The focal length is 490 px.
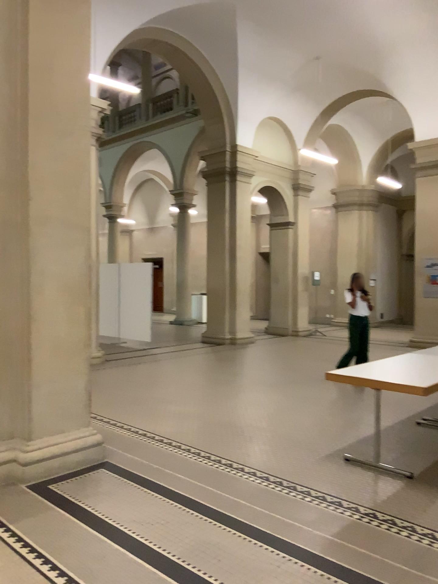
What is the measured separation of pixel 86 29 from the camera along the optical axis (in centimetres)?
401

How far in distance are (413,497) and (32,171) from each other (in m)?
3.70

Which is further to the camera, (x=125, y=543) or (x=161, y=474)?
(x=161, y=474)

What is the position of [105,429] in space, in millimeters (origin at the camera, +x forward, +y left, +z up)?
(4652, 1098, -1323)

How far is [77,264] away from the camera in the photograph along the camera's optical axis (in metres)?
3.96

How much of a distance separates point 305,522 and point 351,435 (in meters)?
1.73

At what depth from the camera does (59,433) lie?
392 cm

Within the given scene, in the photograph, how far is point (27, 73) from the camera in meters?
3.80

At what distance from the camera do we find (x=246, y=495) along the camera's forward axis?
344 centimetres

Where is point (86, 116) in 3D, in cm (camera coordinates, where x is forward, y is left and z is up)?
(403, 110, 144)

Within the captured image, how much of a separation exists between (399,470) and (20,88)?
420 cm

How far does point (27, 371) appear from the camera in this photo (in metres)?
3.79

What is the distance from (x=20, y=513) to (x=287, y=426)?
2.62 meters

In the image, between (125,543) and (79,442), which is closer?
(125,543)

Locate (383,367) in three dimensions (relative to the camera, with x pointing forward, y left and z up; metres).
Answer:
(4.56, -1.53, -0.72)

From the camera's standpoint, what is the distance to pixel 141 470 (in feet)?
12.7

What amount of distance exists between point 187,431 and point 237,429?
50 cm

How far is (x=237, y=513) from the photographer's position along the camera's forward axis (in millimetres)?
3170

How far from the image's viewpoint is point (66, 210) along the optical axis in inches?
154

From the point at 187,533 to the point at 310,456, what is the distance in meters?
1.57
